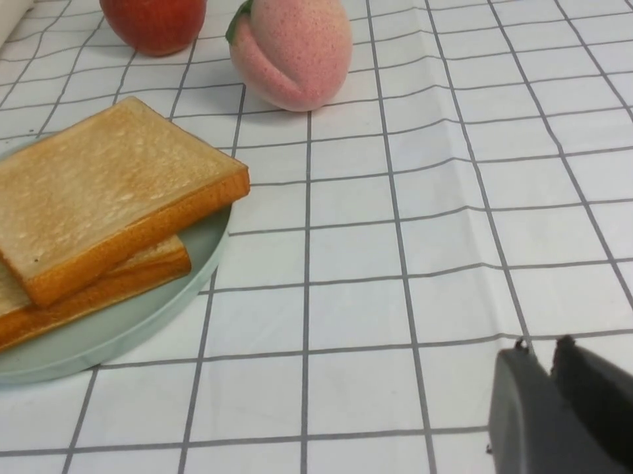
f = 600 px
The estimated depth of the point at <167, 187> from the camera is 11 in.
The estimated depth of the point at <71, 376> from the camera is 10 in.
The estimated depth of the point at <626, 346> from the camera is 9 in.
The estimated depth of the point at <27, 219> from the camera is 11 in.
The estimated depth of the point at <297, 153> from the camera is 14 in.
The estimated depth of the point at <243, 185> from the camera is 12 in.
